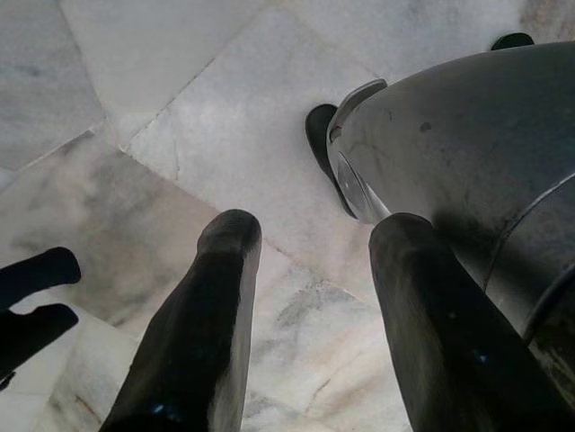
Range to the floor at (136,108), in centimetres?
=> 55.5 centimetres
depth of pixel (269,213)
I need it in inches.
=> 23.5 inches
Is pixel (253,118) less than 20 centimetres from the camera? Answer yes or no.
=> no
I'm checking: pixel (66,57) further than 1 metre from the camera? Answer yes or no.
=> no
